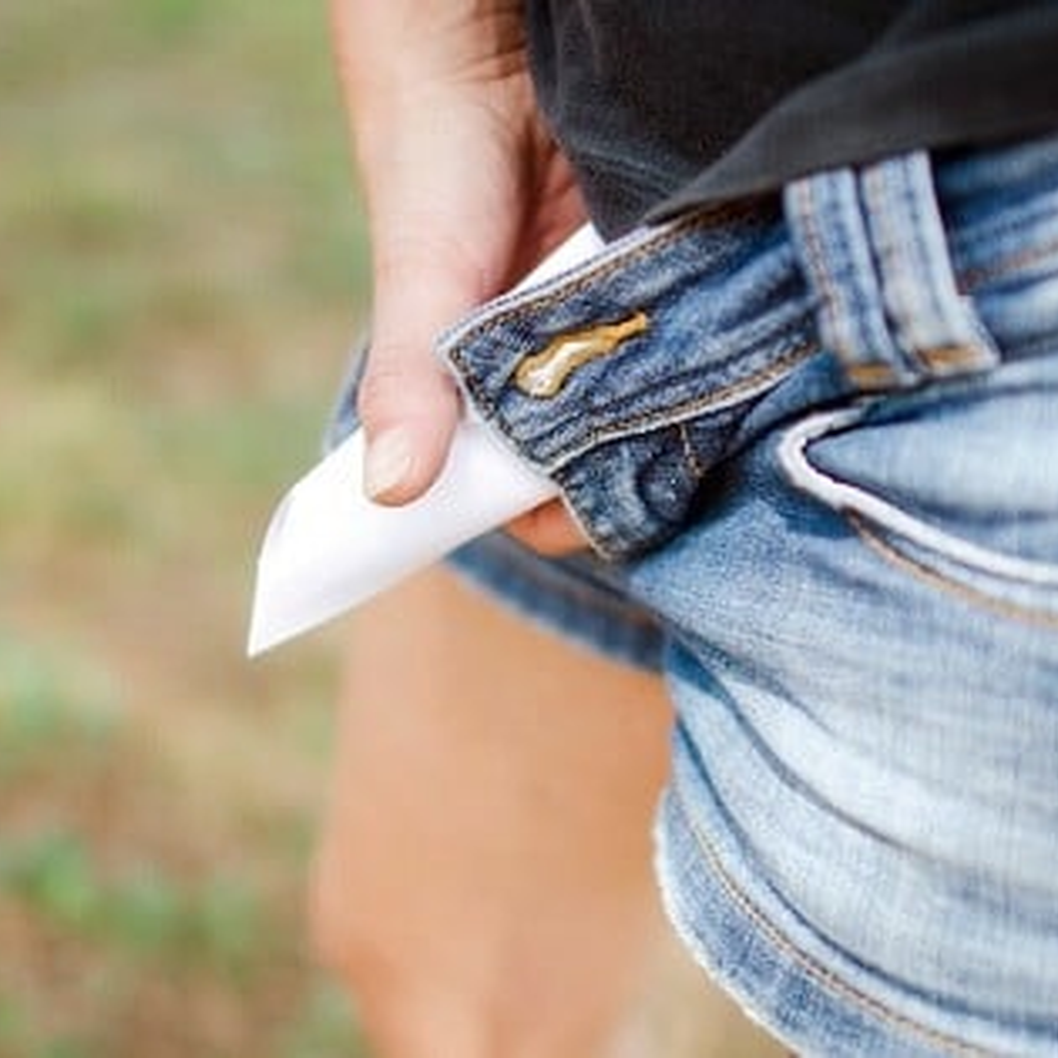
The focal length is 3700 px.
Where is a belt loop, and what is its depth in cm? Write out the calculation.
Pixel: (885, 273)
Edges: (838, 169), (932, 377)
Span in the image = √((932 - 838)² + (377 - 169)²) = 228 px
Real span ≈ 5.0 cm
Distance from the camera = focal length × real span / span in the image = 3700 × 5.0 / 228 = 81.1 cm
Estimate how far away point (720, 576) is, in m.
0.890
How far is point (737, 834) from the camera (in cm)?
89.0
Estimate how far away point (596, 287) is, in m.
0.874
